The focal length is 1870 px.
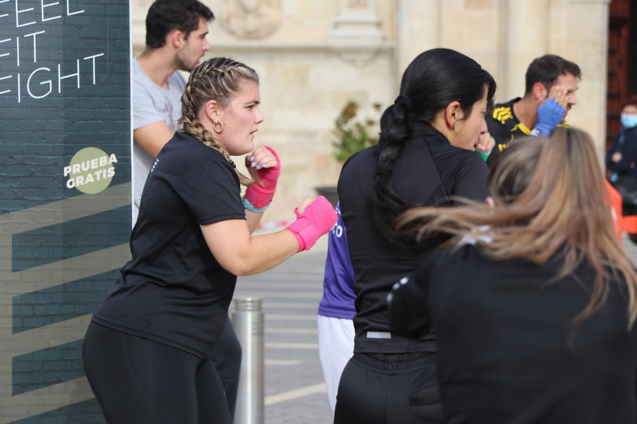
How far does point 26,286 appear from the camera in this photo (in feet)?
24.1

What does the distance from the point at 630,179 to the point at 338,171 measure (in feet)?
29.3

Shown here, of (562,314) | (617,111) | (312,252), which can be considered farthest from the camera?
(617,111)

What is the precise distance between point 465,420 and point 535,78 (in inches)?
269

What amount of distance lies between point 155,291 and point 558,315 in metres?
2.29

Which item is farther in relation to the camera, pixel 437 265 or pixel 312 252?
pixel 312 252

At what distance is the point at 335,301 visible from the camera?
7293 mm

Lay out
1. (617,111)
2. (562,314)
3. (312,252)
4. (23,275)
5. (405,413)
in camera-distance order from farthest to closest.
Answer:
(617,111)
(312,252)
(23,275)
(405,413)
(562,314)

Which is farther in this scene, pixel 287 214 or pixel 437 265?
pixel 287 214

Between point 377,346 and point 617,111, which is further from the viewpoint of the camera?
point 617,111

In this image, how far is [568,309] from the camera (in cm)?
352

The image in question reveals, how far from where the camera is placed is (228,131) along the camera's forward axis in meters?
5.97

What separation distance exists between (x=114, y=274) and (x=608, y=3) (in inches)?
988

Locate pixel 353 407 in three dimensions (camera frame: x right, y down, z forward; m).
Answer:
(0.09, 0.53, 5.05)

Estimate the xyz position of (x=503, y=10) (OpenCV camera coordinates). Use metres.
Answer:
(3.15, -3.44, 31.84)

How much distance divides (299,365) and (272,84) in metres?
19.7

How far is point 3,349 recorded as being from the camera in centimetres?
729

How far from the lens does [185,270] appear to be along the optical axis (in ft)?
18.3

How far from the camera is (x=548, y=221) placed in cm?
362

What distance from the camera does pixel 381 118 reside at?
515 cm

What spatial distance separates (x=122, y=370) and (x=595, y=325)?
2.38 m

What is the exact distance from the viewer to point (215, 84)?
591 centimetres

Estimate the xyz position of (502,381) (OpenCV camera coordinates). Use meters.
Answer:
(0.36, 0.33, 3.60)
